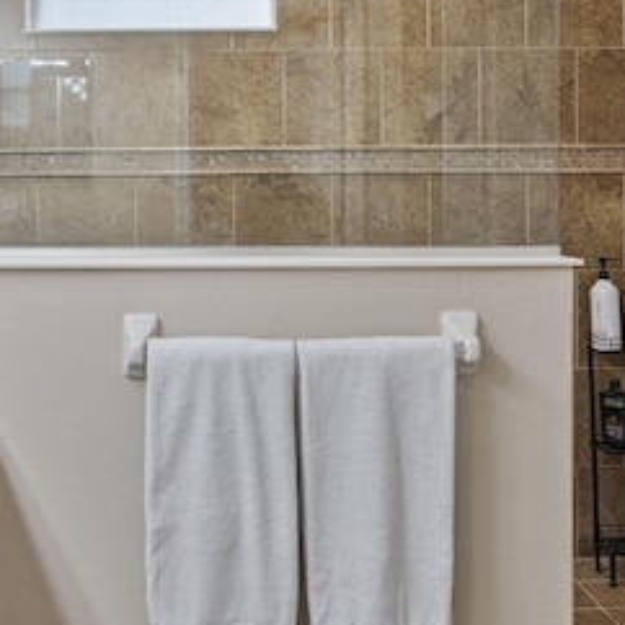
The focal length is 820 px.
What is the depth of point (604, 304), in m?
2.641
